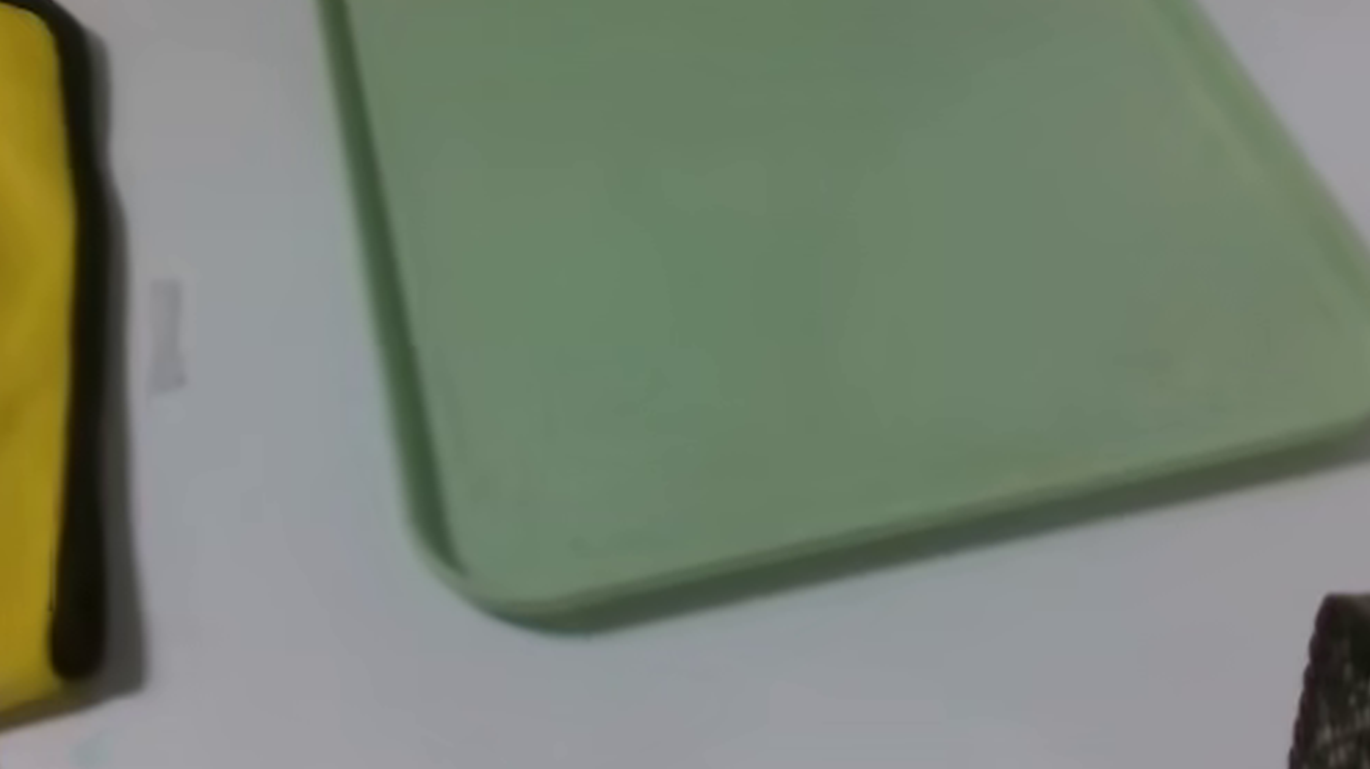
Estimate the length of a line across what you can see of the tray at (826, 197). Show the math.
True size ≈ 26.4 cm
Opposite edges: (365, 211), (1199, 11)
Size in pixels = √((1199 − 365)² + (211 − 11)²) = 858 px
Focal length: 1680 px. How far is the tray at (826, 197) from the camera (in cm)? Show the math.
Depth = focal length × true size ÷ size in pixels = 1680 × 26.4 ÷ 858 = 51.7 cm
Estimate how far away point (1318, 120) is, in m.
0.502
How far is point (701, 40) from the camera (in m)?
0.536
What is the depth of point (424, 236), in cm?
49.1
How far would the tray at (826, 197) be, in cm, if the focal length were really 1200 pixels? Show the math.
Depth = focal length × true size ÷ size in pixels = 1200 × 26.4 ÷ 858 = 36.9 cm
